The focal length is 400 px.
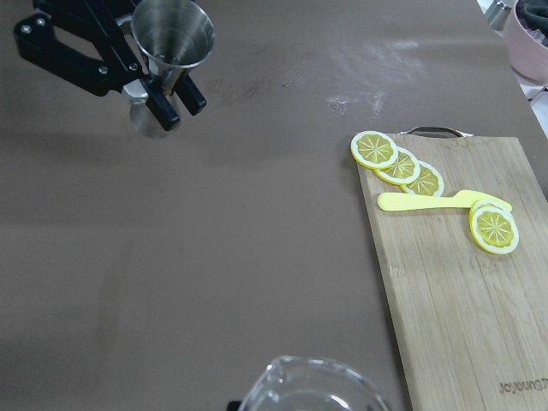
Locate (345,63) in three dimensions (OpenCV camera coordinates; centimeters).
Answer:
(10.4, -20.8, 58.6)

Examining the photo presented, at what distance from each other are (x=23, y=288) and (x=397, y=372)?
360 millimetres

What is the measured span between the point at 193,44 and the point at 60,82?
0.312 m

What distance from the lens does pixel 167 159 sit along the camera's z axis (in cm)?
45.4

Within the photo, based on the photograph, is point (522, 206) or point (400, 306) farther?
point (522, 206)

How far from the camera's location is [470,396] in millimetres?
367

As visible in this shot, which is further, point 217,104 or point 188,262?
point 217,104

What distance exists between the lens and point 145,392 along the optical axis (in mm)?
339

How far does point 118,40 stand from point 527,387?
46.3 cm

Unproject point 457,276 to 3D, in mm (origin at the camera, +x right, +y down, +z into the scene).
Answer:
(196, 78, 425)

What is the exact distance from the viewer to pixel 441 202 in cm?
45.9

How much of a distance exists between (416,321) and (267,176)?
0.223 m

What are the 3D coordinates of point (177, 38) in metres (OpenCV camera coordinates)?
(-0.063, -0.107, 0.257)

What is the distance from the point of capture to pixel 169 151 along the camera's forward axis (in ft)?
1.510

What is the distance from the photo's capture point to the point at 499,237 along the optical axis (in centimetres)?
44.9

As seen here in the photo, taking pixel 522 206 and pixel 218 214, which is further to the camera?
pixel 522 206

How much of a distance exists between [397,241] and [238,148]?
21.4 cm

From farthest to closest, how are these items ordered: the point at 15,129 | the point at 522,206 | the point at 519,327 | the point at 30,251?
the point at 522,206 → the point at 15,129 → the point at 519,327 → the point at 30,251

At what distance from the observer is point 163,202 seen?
42.7 centimetres

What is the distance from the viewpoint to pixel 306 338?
384mm

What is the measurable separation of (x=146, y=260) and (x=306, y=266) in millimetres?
163

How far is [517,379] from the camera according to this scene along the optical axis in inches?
15.01

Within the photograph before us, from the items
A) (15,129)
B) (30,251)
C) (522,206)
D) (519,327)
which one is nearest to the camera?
(30,251)
